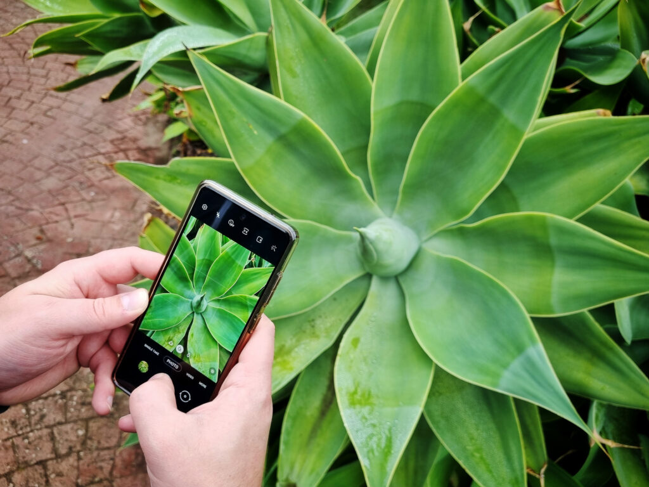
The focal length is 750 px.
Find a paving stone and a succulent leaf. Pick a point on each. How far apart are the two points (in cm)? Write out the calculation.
Paving stone: pixel (33, 447), depth: about 193.5 cm
Succulent leaf: pixel (477, 135), depth: about 109.0 cm
Offset in the image plane: about 118.8 cm
Depth offset = 193.5 - 109.0 = 84.5 cm
Total distance = sqrt(offset in the image plane^2 + depth offset^2) = sqrt(118.8^2 + 84.5^2) = 145.8 cm
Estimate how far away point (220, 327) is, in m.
1.140
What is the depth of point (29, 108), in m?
2.704
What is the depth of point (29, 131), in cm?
262.9
